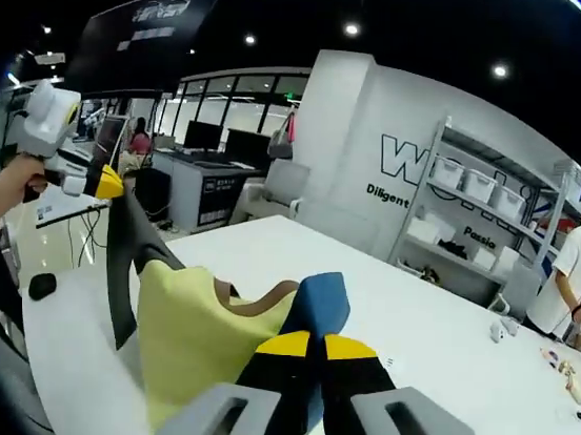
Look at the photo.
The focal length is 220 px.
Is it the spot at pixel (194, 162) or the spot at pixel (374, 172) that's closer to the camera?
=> The spot at pixel (194, 162)
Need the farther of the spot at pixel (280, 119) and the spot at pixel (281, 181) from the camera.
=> The spot at pixel (280, 119)
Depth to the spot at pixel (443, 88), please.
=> Approx. 1.87 m
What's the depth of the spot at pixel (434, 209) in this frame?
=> Approx. 2.13 m
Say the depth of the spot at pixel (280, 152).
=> Approx. 2.52 m
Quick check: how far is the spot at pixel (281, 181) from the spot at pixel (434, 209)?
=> Approx. 1.75 m
